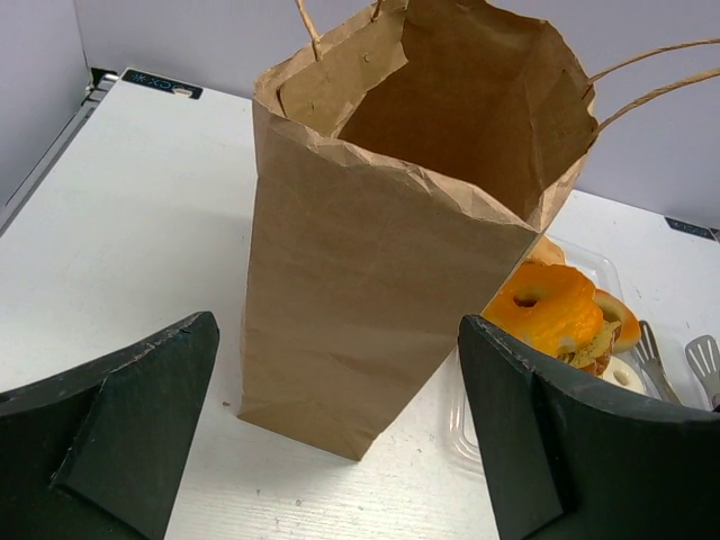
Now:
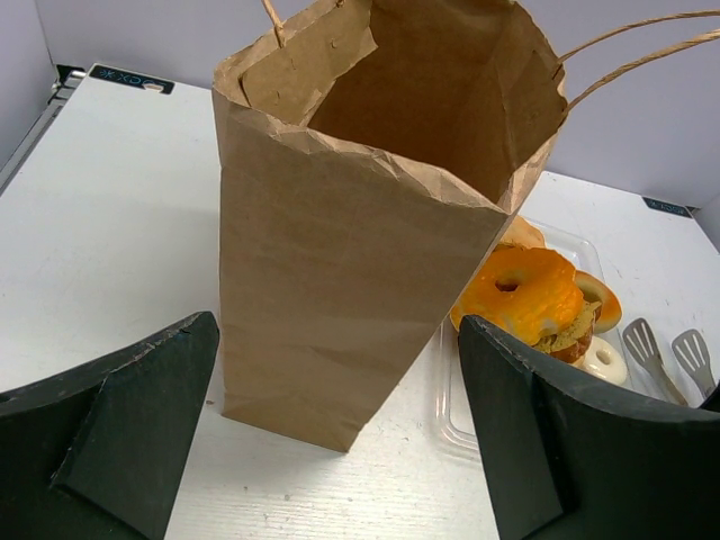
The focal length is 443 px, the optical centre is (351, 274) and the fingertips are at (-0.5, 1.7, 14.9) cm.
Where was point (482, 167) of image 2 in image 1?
[506, 182]
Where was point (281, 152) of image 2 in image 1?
[318, 163]
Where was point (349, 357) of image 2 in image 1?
[369, 366]
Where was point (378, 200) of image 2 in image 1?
[409, 214]
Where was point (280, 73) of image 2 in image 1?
[315, 85]
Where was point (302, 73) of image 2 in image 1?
[335, 86]
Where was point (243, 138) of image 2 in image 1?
[281, 149]
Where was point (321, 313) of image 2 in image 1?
[344, 321]
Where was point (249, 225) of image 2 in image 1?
[280, 233]
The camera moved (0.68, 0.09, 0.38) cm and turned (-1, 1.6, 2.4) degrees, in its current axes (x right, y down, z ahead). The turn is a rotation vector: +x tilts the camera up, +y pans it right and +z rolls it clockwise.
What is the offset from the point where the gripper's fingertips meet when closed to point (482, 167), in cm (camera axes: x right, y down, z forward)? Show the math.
Same point in image 1: (506, 182)
Lens distortion: small
Corrected for the turn = (506, 182) rotated by (1, -1.6, -2.4) degrees = (489, 169)
Disparity in x = 489 - 482 = 7 px, too small to triangulate
Depth: about 34.5 cm
Right of the camera = (x - centre x) * depth / focal length = (482 - 351) * 34.5 / 443 = 10.2 cm
Down from the camera = (y - centre y) * depth / focal length = (167 - 274) * 34.5 / 443 = -8.3 cm
From the fingertips = (right, down, depth) - fingertips = (10.2, -8.3, 34.5) - (-0.5, 1.7, 14.9) = (10.7, -10.0, 19.6) cm
Would the fingertips close on that exact spot? no
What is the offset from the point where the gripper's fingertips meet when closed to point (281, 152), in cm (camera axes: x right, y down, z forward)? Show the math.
Same point in image 1: (318, 163)
Lens distortion: small
Corrected for the turn = (318, 163) rotated by (1, -1.6, -2.4) degrees = (301, 156)
Disparity in x = 301 - 281 = 20 px
Pixels from centre = 301 - 351 = -50 px
Depth = (focal length * move right - pixels from centre * move ahead) / disparity = (443 * 0.68 - (-50) * 0.38) / 20 = (301.24 - (-19)) / 20 = 320.24 / 20 = 16.0 cm
Right of the camera = (x - centre x) * depth / focal length = (281 - 351) * 16.0 / 443 = -2.5 cm
Down from the camera = (y - centre y) * depth / focal length = (152 - 274) * 16.0 / 443 = -4.4 cm
From the fingertips = (right, down, depth) - fingertips = (-2.5, -4.4, 16.0) - (-0.5, 1.7, 14.9) = (-2.0, -6.1, 1.1) cm
Would the fingertips close on that exact spot? no
